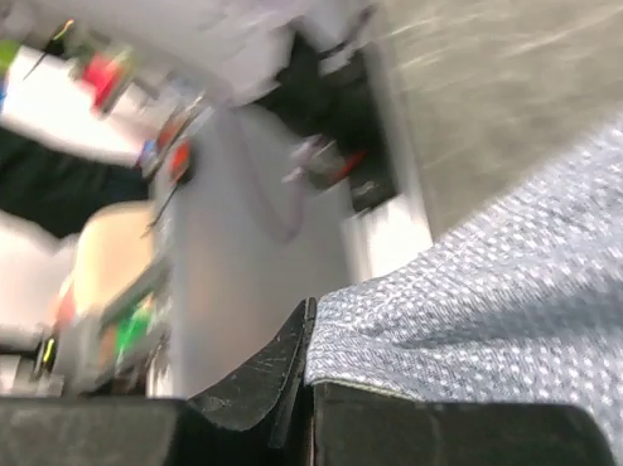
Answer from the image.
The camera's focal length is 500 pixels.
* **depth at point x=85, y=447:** 3.2 centimetres.
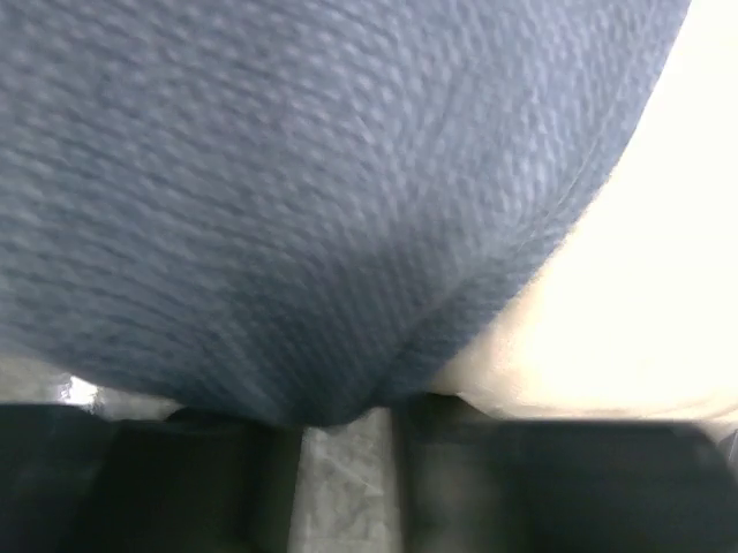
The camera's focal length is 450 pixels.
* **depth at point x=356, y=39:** 6.8 centimetres.
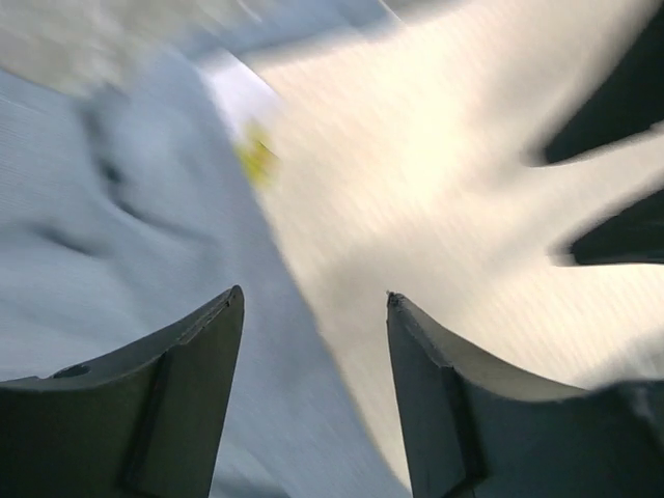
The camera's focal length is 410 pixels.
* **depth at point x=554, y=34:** 32.3 centimetres.
